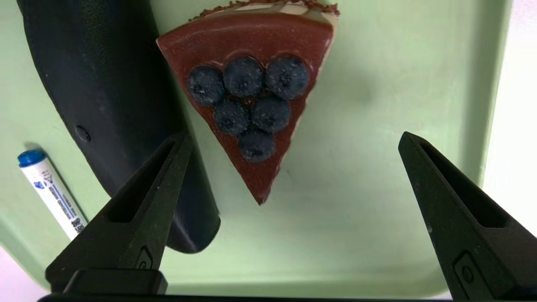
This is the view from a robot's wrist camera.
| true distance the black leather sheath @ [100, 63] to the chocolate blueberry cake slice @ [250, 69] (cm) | 7.1 |
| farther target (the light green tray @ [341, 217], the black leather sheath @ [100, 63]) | light green tray |
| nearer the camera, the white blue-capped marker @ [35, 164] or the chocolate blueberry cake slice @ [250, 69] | chocolate blueberry cake slice |
